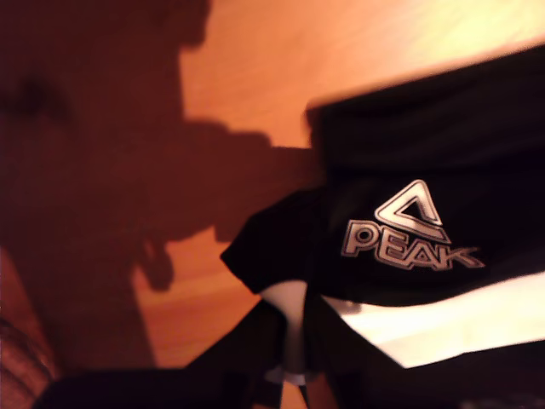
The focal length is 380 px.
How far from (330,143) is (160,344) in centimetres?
18.6

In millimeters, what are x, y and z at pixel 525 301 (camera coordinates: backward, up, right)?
(-177, -41, 111)

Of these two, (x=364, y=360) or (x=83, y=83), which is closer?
(x=364, y=360)

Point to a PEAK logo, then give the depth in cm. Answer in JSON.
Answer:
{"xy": [410, 230], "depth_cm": 17.4}

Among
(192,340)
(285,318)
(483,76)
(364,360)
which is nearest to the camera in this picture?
(364,360)

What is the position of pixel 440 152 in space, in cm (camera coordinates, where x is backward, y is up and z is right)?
(-17.3, 2.6, 7.1)

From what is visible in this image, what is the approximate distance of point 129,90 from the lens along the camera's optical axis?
0.628 feet

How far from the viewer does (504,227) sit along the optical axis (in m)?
0.174

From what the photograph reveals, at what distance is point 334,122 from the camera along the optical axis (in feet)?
0.598

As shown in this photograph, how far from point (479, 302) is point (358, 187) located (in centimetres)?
7.5

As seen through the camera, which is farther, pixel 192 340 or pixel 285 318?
pixel 192 340

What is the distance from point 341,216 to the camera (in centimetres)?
17.5

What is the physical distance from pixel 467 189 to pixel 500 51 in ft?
0.196

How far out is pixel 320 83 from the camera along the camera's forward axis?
0.179 m

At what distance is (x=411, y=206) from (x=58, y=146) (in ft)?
0.609

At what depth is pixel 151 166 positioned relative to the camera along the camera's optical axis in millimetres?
208

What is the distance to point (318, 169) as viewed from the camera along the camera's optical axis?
197mm

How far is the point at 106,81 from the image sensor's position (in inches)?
7.50
